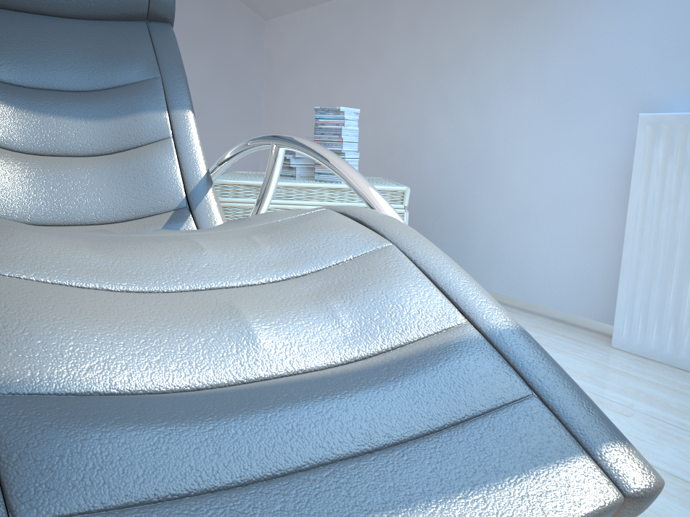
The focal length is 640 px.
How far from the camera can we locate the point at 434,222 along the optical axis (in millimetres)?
3176

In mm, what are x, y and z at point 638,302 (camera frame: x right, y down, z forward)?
(980, 145, 2152)

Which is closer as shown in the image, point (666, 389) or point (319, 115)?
point (666, 389)

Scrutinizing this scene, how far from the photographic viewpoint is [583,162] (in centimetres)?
244

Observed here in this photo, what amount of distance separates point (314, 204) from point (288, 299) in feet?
5.37

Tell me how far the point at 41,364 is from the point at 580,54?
7.77 feet

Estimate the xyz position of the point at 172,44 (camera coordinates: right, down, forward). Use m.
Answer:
(-0.49, -0.60, 1.81)

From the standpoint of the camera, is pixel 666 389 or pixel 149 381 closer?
pixel 149 381

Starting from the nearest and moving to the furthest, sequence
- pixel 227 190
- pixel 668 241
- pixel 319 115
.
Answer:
pixel 668 241
pixel 227 190
pixel 319 115

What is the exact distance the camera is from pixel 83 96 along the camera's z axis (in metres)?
1.62

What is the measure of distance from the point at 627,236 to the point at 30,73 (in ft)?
6.12

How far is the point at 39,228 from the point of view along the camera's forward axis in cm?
83

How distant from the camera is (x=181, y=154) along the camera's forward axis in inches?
64.0

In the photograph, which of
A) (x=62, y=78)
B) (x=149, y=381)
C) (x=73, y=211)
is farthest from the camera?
(x=62, y=78)

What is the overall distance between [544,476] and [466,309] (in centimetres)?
24

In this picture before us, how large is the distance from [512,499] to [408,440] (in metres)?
0.10

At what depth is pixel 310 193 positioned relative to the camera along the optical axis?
7.78 ft

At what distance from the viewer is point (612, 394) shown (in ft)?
5.89

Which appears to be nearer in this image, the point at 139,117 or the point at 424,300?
the point at 424,300

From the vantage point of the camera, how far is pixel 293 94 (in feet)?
14.1

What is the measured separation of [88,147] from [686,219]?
175 centimetres

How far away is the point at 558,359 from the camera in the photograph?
2.09 m

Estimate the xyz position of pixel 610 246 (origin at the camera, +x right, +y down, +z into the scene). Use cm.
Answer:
(98, -5, 237)
